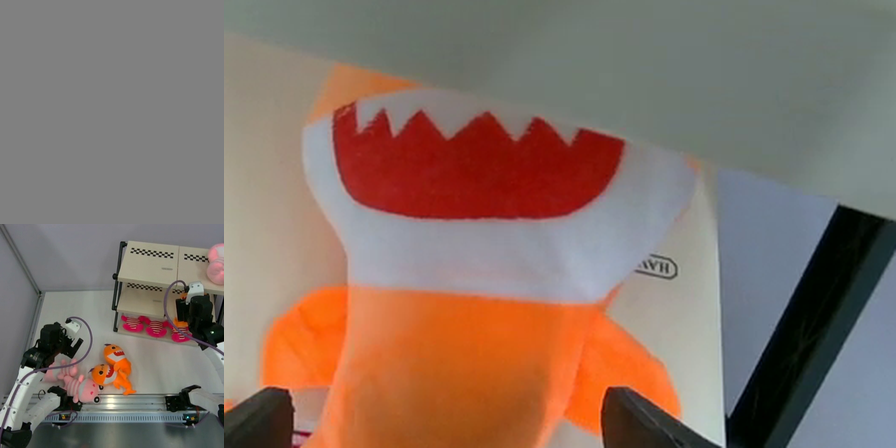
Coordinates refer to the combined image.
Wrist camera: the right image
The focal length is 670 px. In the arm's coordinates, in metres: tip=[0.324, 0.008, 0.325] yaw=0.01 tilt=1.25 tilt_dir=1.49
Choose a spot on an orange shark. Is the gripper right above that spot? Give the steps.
Orange shark: pixel (464, 287)
Where the gripper would land: (423, 419)
Offset right in the image ~ 0.006 m
Offset up in the image ~ 0.031 m
Image right, in the arm's axes = (cos(yaw), sin(yaw)) = (cos(0.01), sin(0.01)) = (1.000, 0.010)
Image up, in the arm's axes = (-sin(yaw), cos(yaw)) = (-0.010, 1.000)
Move = offset right * image right + offset up * image up = 0.006 * (1.000, 0.010) + 0.031 * (-0.010, 1.000) = (0.006, 0.031) m
Target = tip + move = (0.324, 0.008) + (0.006, 0.031) = (0.330, 0.039) m
Length of the move = sqrt(0.006**2 + 0.031**2) = 0.032 m
Lined up (within 0.02 m)? 0.032 >= 0.02, so no
